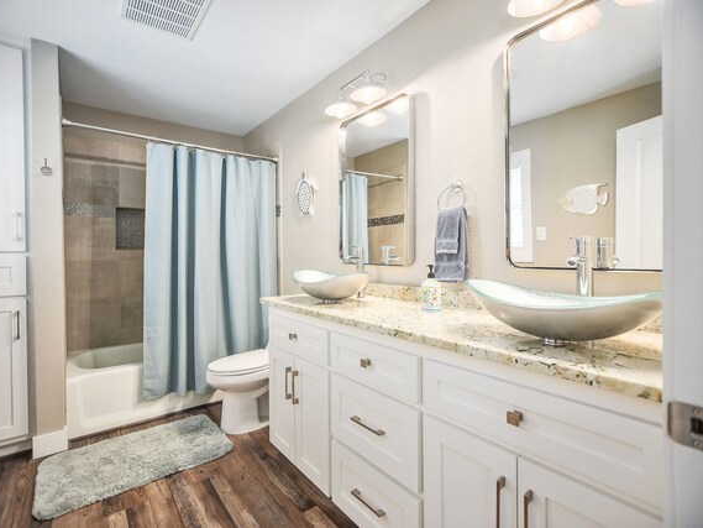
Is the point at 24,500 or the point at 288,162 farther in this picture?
the point at 288,162

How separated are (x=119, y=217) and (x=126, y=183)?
28 cm

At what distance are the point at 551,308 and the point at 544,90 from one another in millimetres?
916

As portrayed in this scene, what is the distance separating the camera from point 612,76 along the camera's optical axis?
3.87 feet

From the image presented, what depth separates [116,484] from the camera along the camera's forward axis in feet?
5.37

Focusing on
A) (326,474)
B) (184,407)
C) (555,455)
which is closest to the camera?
(555,455)

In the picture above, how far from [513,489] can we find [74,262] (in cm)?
312

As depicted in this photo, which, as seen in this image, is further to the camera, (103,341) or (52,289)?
(103,341)

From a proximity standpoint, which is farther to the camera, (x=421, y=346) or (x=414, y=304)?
(x=414, y=304)

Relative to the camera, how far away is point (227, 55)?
2.03m

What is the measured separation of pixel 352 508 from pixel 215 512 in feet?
2.01

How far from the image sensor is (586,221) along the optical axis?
1228 mm

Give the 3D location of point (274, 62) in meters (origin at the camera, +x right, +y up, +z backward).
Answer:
(-0.47, 1.22, -2.14)

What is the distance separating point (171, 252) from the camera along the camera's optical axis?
7.89ft

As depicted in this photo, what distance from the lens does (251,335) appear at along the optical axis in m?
2.76

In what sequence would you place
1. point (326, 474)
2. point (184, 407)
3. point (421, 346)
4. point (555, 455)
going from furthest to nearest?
point (184, 407)
point (326, 474)
point (421, 346)
point (555, 455)

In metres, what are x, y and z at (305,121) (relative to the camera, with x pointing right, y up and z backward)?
(-0.33, 1.02, -2.53)

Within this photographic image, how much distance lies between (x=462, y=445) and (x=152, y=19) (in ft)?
7.34

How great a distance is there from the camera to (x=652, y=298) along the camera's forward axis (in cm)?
75

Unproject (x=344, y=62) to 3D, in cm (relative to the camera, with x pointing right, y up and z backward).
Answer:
(-5, 123, -218)

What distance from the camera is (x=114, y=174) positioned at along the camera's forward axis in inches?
110

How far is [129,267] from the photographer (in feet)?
9.37

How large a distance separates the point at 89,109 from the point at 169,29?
1.42 meters
